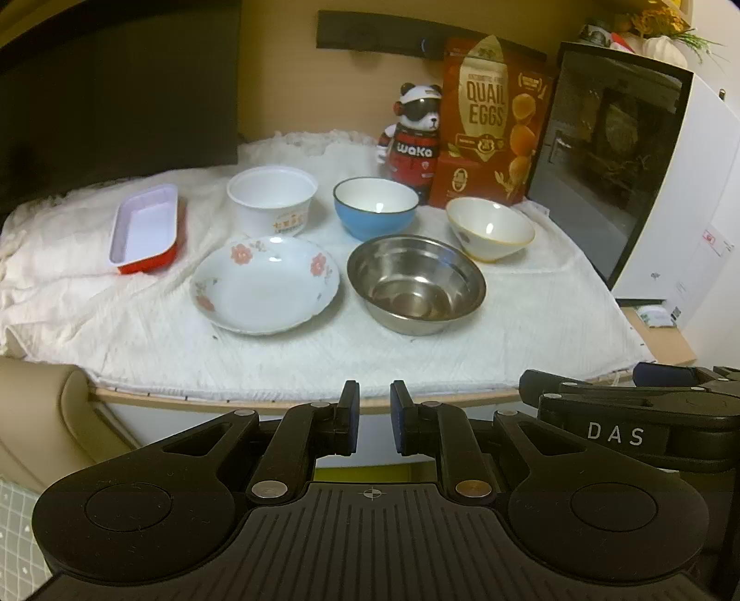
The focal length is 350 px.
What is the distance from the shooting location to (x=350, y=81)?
0.606 meters

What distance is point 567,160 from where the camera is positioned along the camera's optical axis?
0.580 metres

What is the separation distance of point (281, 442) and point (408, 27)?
2.415 feet

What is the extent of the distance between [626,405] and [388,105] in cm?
71.6

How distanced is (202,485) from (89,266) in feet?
1.847

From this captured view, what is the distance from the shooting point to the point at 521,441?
0.242 ft

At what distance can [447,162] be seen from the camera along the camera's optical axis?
2.002ft

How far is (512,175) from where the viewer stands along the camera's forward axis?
638mm

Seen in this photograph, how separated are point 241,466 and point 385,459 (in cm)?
37.7

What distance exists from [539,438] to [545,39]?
0.843 metres

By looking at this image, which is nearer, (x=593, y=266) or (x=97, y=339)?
(x=97, y=339)

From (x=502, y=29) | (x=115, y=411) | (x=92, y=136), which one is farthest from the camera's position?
(x=502, y=29)

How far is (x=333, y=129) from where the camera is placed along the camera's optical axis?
667 millimetres

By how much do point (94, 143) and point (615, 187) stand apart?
966 millimetres

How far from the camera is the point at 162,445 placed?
68 mm

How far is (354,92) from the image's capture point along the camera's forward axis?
62.2 cm

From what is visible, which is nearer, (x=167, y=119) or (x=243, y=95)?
(x=167, y=119)

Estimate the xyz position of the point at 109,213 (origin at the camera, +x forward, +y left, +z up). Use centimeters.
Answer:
(48.6, 47.1, 16.4)

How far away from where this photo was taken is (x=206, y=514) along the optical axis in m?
0.049

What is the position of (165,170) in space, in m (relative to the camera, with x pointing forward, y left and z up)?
(0.543, 0.386, 0.255)

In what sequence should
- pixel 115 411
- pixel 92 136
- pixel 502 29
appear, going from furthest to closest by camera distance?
pixel 502 29, pixel 92 136, pixel 115 411

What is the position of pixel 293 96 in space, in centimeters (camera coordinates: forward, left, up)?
(61.4, 15.3, 43.0)

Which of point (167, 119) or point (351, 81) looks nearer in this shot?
point (167, 119)
